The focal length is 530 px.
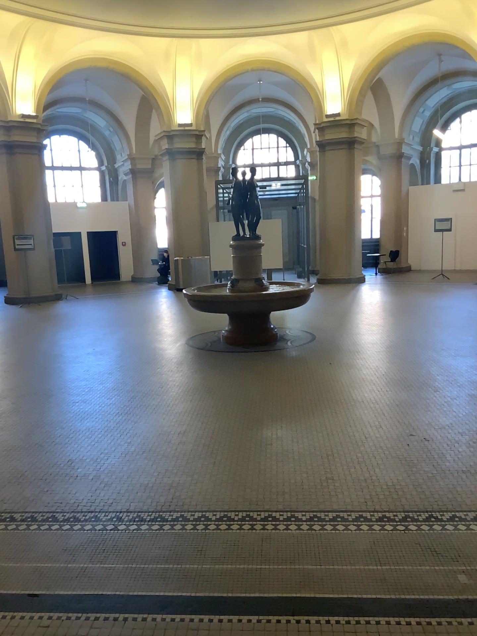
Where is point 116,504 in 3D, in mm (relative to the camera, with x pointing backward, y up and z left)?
(-3113, -1141, 712)

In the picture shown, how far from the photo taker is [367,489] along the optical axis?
3.15 meters

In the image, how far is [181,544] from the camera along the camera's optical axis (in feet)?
8.81

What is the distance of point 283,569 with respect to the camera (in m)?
2.45

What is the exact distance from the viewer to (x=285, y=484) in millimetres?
3275

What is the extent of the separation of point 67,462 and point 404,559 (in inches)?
92.7

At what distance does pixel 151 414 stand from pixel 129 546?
6.65 feet

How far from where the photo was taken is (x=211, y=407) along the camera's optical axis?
4848mm

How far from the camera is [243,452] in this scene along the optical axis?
150 inches

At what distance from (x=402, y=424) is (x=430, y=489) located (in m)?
1.08

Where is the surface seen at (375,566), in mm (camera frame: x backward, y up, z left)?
(-2439, -1181, -637)

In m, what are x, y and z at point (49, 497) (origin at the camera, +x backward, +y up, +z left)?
(-3.24, -1.14, 1.15)

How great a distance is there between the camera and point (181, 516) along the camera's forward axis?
2.95 metres

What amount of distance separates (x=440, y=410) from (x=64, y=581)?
10.7 feet

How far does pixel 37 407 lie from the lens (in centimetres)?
490

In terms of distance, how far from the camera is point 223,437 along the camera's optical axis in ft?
13.5
